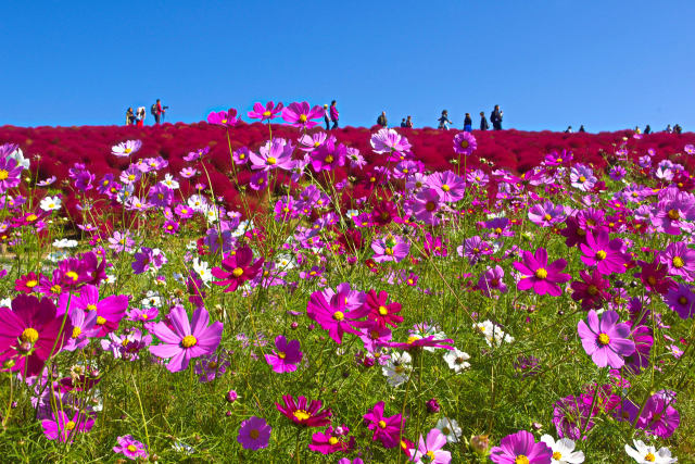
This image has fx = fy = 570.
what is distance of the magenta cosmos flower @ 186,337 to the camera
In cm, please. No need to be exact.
58
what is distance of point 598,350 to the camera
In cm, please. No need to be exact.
64
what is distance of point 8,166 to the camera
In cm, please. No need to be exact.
75
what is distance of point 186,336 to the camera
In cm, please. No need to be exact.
59
